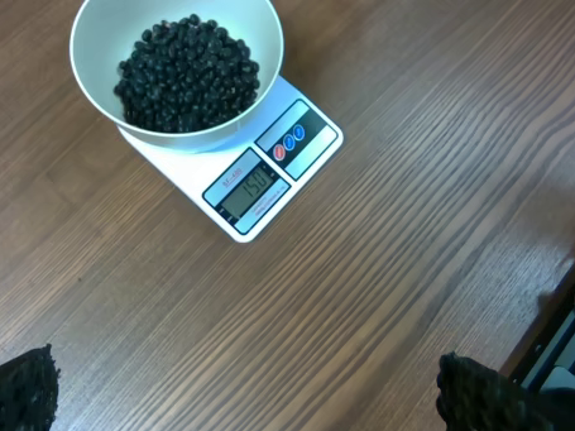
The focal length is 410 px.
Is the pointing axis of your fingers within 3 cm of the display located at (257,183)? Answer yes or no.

No.

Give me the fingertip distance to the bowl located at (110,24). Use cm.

It's 35.1 cm.

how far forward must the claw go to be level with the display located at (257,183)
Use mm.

Roughly 292 mm ahead of the tips.

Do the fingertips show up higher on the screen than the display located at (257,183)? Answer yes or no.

No.

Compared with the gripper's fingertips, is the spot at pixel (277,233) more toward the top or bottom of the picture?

The spot at pixel (277,233) is nearer the top of the picture than the gripper's fingertips.

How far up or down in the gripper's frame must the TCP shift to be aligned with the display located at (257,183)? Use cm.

Move the gripper 6.0 cm down.

